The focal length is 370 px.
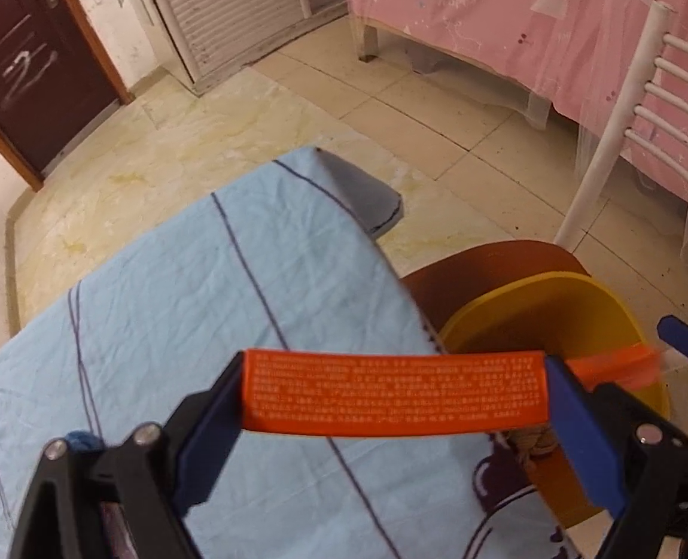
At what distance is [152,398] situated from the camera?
0.703 feet

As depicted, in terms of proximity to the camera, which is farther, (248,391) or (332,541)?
(332,541)

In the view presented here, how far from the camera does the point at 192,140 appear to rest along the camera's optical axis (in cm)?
152.5

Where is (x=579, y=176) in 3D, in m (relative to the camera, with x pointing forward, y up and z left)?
(1.017, 0.345, -0.778)

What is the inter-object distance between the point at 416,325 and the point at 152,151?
181.3cm

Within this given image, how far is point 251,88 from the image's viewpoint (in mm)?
1624

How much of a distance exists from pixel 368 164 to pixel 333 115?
329 millimetres

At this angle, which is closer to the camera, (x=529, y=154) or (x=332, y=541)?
(x=332, y=541)

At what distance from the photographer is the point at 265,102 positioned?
1.541 metres

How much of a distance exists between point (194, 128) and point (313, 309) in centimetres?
169.8

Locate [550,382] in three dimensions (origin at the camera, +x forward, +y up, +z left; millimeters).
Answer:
(96, -32, -61)

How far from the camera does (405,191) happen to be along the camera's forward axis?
1179 millimetres

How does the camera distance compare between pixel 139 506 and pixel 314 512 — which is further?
pixel 314 512

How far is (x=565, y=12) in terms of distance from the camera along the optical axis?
704mm

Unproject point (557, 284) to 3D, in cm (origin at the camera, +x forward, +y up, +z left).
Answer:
(31.5, -0.7, -20.6)

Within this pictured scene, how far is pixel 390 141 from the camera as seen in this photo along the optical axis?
1.289 m

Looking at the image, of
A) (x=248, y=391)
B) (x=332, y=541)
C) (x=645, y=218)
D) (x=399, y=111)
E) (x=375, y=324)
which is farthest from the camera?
(x=399, y=111)

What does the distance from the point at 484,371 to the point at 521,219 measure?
1103 mm

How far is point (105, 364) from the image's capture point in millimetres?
231

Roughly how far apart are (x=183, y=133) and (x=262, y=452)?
1.756m

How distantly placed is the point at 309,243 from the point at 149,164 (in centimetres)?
167.0

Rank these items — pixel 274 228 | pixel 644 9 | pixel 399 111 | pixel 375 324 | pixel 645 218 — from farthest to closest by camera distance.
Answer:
pixel 399 111, pixel 645 218, pixel 644 9, pixel 274 228, pixel 375 324

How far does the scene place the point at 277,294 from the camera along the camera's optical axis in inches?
8.94
